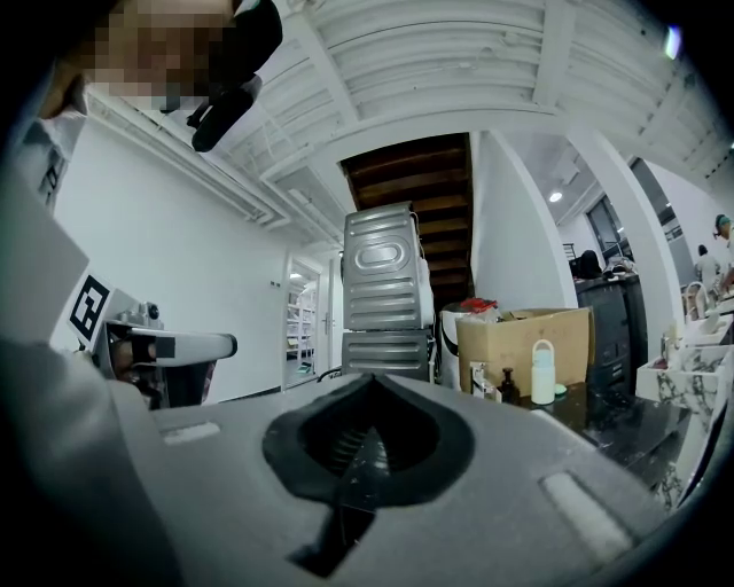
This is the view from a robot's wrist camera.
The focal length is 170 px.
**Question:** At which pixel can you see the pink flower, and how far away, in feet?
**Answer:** The camera can't see the pink flower from here.

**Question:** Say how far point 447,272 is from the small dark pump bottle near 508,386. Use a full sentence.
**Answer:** The distance from point 447,272 to the small dark pump bottle near 508,386 is 7.0 ft.

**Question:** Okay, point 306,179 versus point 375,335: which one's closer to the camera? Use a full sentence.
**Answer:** In this photo, of point 306,179 and point 375,335, the one closer to the camera is point 375,335.

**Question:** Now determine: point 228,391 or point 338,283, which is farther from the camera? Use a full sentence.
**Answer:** Seen from the camera, of point 228,391 and point 338,283 the further one is point 338,283.

